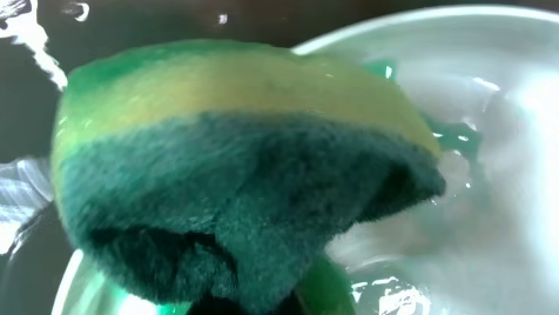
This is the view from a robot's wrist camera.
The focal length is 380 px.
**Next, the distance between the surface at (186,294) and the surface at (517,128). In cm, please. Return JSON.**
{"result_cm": 9.4}

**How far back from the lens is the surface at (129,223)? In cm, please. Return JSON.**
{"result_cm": 6.7}

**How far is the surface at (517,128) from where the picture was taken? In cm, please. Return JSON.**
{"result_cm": 10.6}

